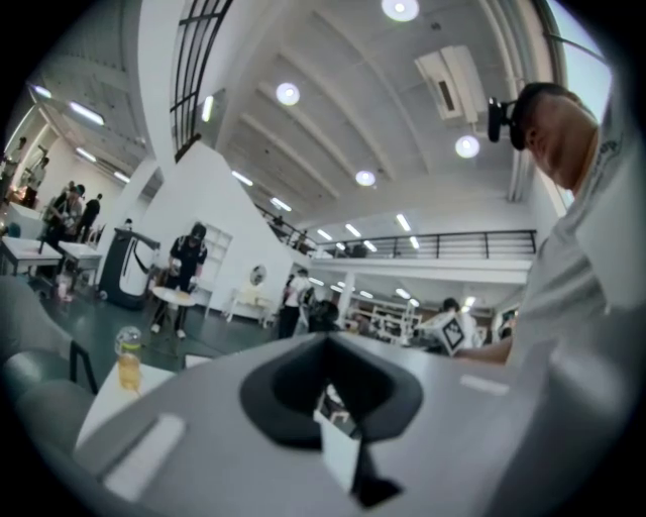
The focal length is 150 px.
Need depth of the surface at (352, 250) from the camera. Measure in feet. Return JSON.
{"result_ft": 19.5}
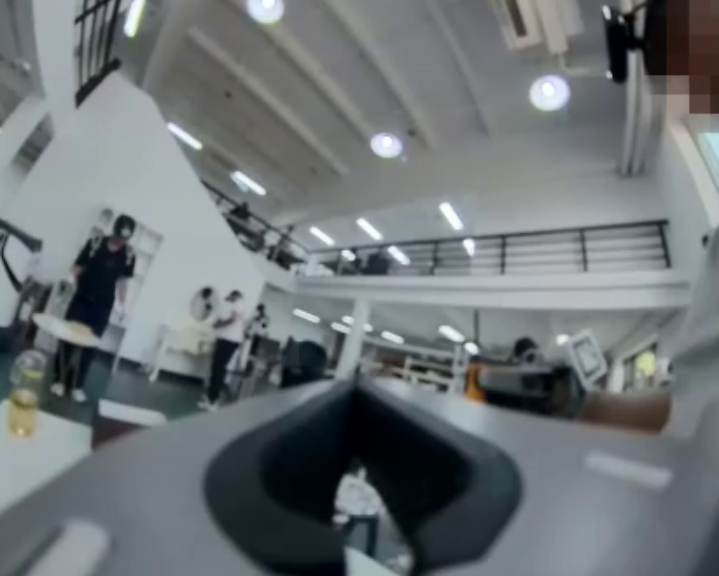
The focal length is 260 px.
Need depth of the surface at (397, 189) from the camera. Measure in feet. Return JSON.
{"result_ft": 19.3}
